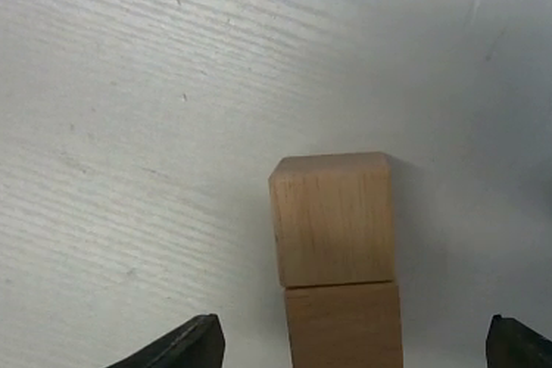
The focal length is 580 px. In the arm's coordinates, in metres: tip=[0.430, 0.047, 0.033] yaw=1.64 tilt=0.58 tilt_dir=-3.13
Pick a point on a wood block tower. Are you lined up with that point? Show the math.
Wood block tower: pixel (334, 265)
Where the gripper would land: (351, 328)
Gap right in the picture ≈ -0.004 m
Gap up in the picture ≈ 0.017 m
Picture right, in the arm's axes = (cos(yaw), sin(yaw)) = (cos(1.64), sin(1.64)) = (-0.069, 0.998)
Picture up, in the arm's axes = (-sin(yaw), cos(yaw)) = (-0.998, -0.069)
Move = gap right * picture right + gap up * picture up = -0.004 * (-0.069, 0.998) + 0.017 * (-0.998, -0.069) = (-0.017, -0.005) m
Target = tip + move = (0.430, 0.047) + (-0.017, -0.005) = (0.413, 0.042) m
Length of the move = sqrt((-0.017)^2 + (-0.005)^2) = 0.018 m
Lined up (within 0.02 m)? 0.018 < 0.02, so yes
